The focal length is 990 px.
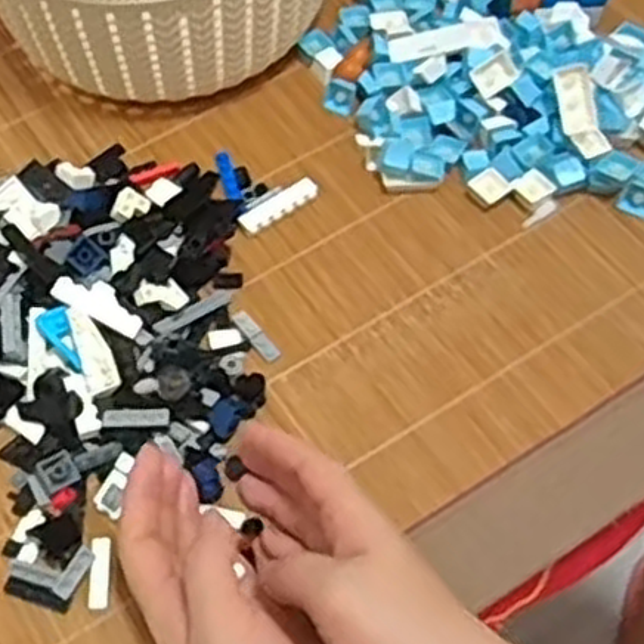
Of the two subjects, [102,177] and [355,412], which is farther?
[102,177]

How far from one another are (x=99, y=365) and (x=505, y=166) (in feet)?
0.823

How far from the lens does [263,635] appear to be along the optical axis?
358 millimetres

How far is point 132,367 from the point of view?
486mm

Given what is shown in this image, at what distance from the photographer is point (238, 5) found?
52.3 centimetres

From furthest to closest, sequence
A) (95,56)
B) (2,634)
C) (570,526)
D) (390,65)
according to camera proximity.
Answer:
(390,65), (95,56), (570,526), (2,634)

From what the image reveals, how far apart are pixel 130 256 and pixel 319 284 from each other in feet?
0.336

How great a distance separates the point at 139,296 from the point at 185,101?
152mm

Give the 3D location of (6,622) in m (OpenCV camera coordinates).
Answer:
(-0.143, 0.137, 0.438)

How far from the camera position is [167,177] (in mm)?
562

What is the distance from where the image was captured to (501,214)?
22.11 inches

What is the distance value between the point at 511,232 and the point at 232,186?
0.157 m

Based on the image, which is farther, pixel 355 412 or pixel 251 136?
pixel 251 136

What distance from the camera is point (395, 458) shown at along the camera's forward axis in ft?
1.590

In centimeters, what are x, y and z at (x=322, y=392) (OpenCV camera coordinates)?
(0.0, 3.5, 50.2)

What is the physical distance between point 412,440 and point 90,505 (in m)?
0.159

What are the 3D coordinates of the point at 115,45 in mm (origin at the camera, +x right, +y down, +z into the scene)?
(-113, -152, 531)

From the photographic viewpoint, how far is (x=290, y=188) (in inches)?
21.88

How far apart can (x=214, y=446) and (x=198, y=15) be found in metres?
0.227

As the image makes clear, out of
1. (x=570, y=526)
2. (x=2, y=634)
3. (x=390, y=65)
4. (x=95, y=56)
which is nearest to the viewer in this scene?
(x=2, y=634)

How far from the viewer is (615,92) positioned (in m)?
0.586

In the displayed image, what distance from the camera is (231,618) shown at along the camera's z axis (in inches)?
14.10

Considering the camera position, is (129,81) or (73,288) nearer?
(73,288)
